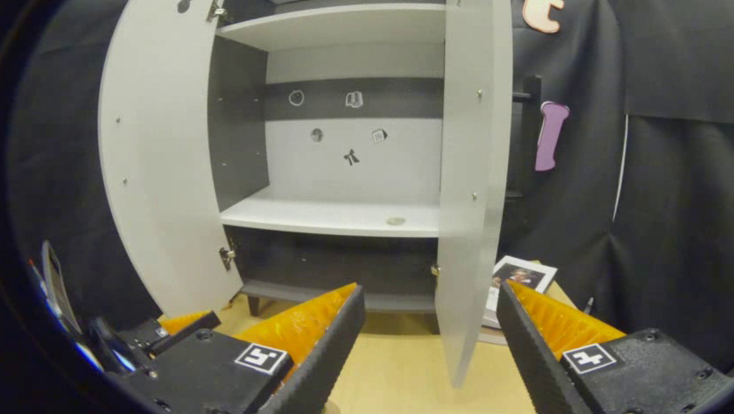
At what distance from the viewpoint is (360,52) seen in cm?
59.3

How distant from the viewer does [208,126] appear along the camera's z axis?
48.7 cm

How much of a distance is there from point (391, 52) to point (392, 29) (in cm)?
12.1

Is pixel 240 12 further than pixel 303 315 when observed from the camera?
Yes

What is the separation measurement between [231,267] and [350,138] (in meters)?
0.468

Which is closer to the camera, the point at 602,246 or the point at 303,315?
the point at 303,315

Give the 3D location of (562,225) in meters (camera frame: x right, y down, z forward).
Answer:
(0.751, 0.104, 0.897)

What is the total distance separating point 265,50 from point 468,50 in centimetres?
60.4

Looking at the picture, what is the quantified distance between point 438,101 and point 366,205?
12.92 inches

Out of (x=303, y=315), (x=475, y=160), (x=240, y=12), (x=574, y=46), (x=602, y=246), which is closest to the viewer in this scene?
(x=303, y=315)

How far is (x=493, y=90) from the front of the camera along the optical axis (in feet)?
0.538

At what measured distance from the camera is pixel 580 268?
3.056 ft

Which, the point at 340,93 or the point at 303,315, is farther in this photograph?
the point at 340,93

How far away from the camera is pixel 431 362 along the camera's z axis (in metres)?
0.518

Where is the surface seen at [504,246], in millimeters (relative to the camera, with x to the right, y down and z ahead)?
(532, 187, 997)

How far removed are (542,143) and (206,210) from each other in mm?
1012

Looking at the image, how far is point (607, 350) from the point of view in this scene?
5.6cm

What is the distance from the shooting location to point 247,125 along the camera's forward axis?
0.632 meters

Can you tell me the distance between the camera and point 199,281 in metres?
0.484

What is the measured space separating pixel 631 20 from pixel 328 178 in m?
1.223

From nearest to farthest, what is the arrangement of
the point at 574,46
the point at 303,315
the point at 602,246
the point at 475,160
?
the point at 303,315 → the point at 475,160 → the point at 574,46 → the point at 602,246

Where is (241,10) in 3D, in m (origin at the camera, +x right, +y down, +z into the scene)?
(-0.330, -0.485, 0.444)

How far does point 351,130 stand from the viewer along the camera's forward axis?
679 mm
